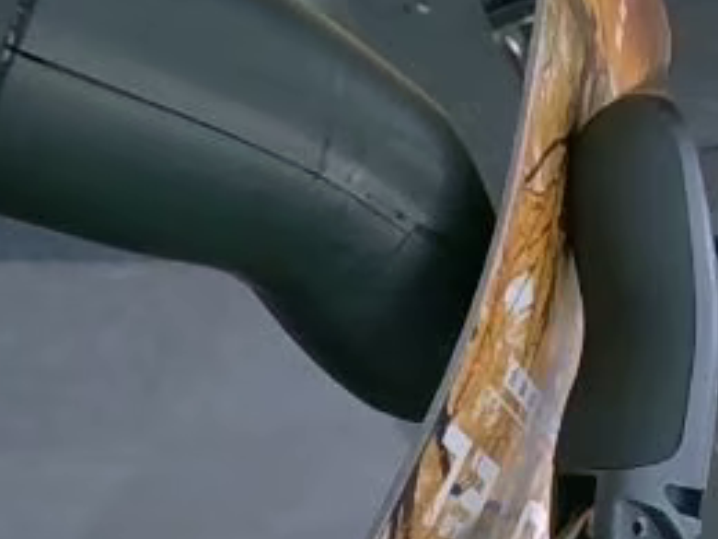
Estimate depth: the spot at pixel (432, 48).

roughly 139.0 centimeters

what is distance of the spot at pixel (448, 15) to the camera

roughly 143.7 centimeters

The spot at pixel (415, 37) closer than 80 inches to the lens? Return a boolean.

true

